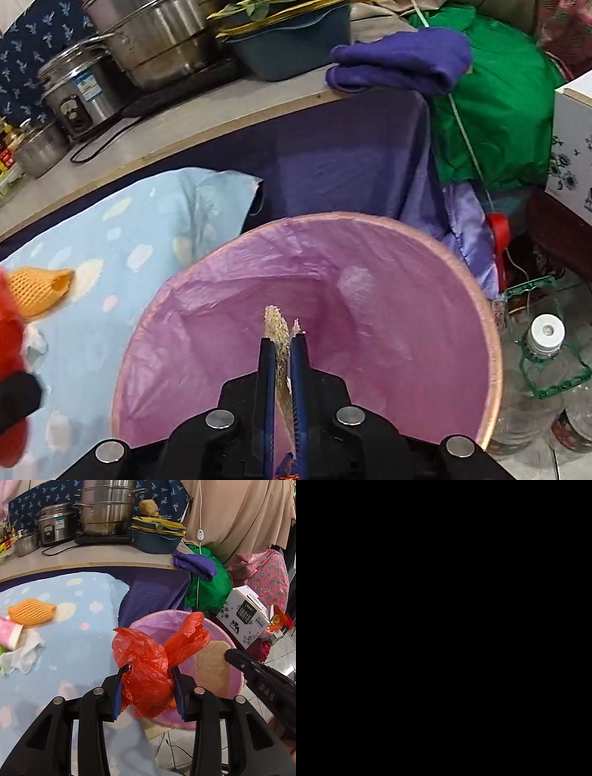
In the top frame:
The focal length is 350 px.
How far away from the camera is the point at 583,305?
792 mm

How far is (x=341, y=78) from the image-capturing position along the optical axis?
0.409m

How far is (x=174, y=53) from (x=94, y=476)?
2.358 ft

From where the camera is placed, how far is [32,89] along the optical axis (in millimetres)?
950

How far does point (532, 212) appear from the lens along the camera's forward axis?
57.0cm

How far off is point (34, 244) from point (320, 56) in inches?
23.25

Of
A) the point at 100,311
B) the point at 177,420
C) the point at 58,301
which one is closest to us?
the point at 177,420

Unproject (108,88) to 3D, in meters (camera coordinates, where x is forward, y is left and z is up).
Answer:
(0.759, 0.473, 0.400)

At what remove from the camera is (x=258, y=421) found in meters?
0.077

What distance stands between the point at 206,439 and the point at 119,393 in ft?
0.602

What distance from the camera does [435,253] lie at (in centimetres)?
20.7

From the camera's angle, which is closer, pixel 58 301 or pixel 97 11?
pixel 58 301

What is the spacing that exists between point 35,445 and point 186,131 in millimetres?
462

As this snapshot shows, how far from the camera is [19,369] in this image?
0.102 m

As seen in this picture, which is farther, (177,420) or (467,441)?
(177,420)

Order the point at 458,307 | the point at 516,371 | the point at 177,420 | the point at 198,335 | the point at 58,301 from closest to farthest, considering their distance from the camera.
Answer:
the point at 458,307 < the point at 177,420 < the point at 198,335 < the point at 58,301 < the point at 516,371

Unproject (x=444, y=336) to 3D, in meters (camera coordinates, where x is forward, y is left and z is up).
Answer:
(0.218, -0.101, -0.064)

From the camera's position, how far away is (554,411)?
0.464 m

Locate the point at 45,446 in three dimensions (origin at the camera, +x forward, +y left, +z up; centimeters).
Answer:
(21.1, 21.8, -17.8)

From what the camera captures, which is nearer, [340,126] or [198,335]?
[198,335]

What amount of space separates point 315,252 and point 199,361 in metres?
0.132

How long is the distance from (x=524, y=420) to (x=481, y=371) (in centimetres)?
50.8

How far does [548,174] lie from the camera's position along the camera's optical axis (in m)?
0.527
